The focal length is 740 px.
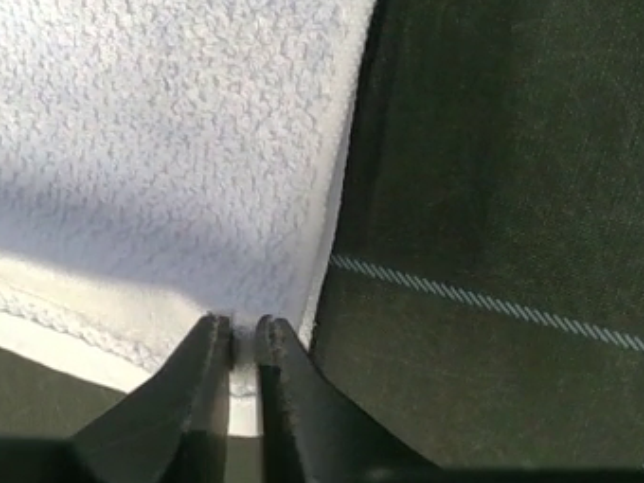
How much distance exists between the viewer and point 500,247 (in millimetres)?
163

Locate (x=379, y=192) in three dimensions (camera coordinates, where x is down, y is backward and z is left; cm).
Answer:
(-1.1, -16.8, -1.3)

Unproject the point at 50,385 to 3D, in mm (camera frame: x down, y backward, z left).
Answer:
(44, -221, 84)

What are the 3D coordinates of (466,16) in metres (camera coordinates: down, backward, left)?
(-0.045, -0.150, -0.028)

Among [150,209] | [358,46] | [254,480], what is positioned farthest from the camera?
[254,480]

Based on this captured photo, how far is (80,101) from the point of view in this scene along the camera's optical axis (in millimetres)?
174

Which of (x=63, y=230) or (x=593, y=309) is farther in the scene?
(x=63, y=230)

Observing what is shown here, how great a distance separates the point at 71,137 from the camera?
177mm

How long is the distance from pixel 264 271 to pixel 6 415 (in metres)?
0.118

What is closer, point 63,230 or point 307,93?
point 307,93

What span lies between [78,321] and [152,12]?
81 millimetres

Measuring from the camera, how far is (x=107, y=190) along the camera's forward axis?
0.179 m

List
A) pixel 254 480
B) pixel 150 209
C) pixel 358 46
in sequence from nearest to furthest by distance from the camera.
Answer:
1. pixel 358 46
2. pixel 150 209
3. pixel 254 480

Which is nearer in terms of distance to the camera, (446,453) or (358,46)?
(358,46)

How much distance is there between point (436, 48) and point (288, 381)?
8.1 centimetres

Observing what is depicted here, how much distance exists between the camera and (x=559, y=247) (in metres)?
0.159

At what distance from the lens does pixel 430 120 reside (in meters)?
0.159

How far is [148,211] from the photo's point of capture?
6.97 inches

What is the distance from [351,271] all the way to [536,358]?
45 millimetres

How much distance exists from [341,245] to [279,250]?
15mm

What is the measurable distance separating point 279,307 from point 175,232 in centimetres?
3.1

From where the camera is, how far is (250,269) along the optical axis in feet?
0.566

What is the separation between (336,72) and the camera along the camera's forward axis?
0.507ft
